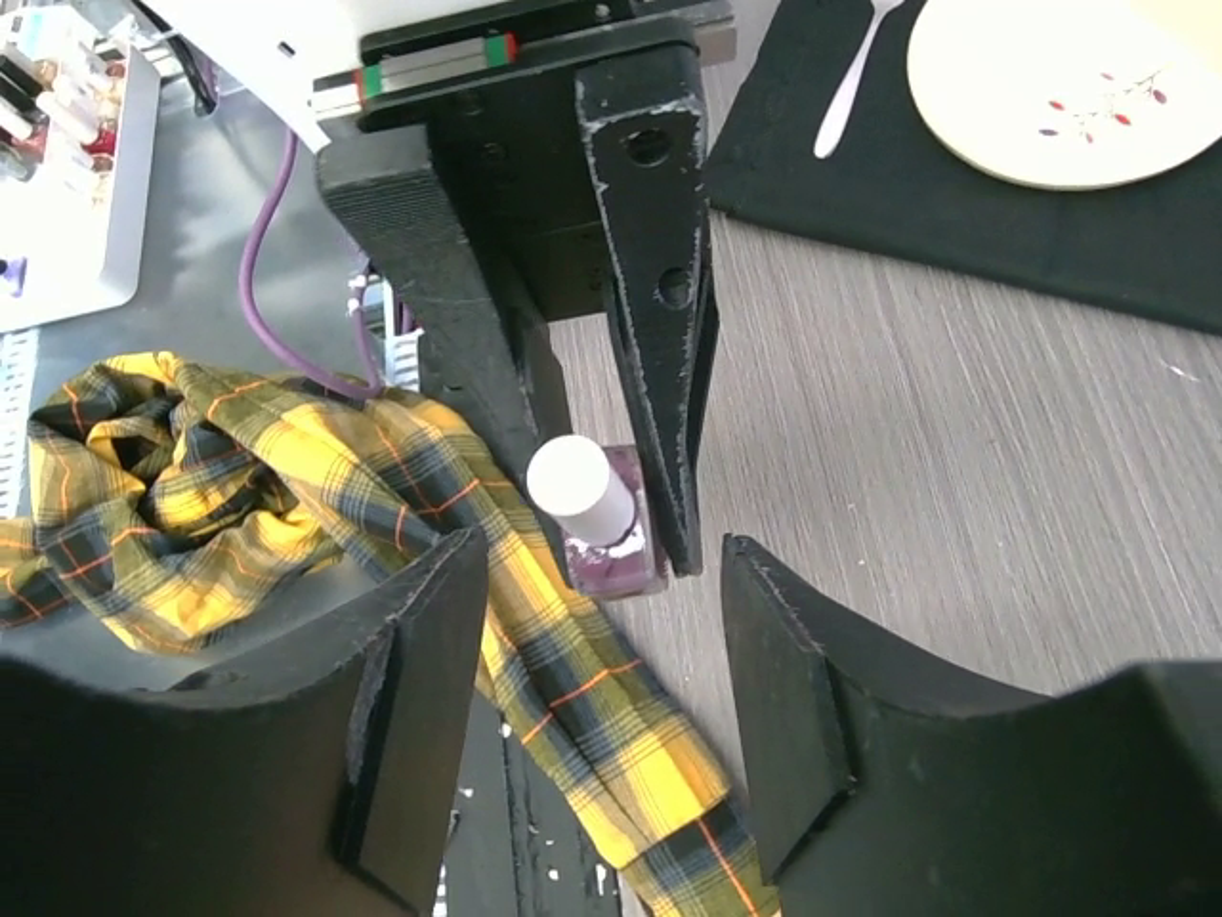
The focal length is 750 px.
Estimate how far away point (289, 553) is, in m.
0.455
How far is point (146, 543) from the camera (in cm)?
44.2
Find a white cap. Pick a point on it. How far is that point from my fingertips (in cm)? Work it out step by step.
Where the fingertips would meet: at (599, 548), depth ≈ 14.9 cm
White cap: at (575, 486), depth ≈ 13.9 cm
Ahead = object depth − fingertip depth = 13.9 − 14.9 = -1.0 cm
Right of the fingertips ≈ -0.4 cm
Down from the fingertips ≈ -1.3 cm
Straight-line distance = √(ahead² + right² + down²) = √((-1.0)² + (-0.4)² + (-1.3)²) = 1.7 cm
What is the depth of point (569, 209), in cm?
16.6
